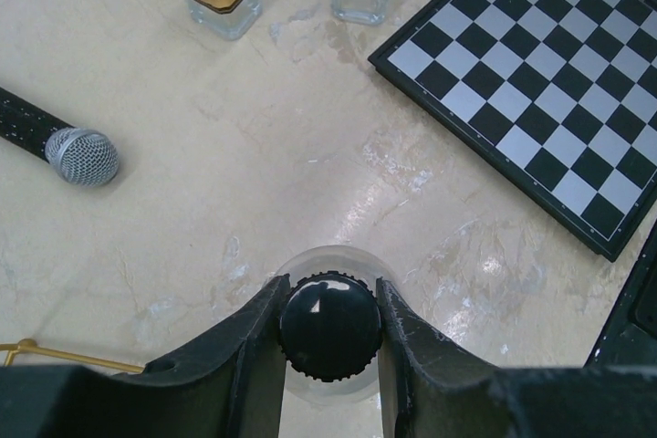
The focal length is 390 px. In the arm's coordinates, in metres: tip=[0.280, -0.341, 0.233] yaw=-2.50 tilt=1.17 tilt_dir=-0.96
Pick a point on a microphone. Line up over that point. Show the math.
Microphone: at (41, 137)
Spot straight below the gripper: (332, 286)
Gap right in the image ≈ -0.248 m
Gap up in the image ≈ 0.151 m
Image right, in the arm's axes = (cos(yaw), sin(yaw)) = (cos(-2.50), sin(-2.50)) = (-0.801, -0.598)
Image up, in the arm's axes = (-sin(yaw), cos(yaw)) = (0.598, -0.801)
Move = gap right · image right + gap up · image up = -0.248 · (-0.801, -0.598) + 0.151 · (0.598, -0.801) = (0.289, 0.027) m
Target = tip + move = (0.280, -0.341) + (0.289, 0.027) = (0.569, -0.314) m
Distance to move = √(0.289² + 0.027²) = 0.290 m
Lined up before the move (within 0.02 m)? 0.290 ≥ 0.02, so no
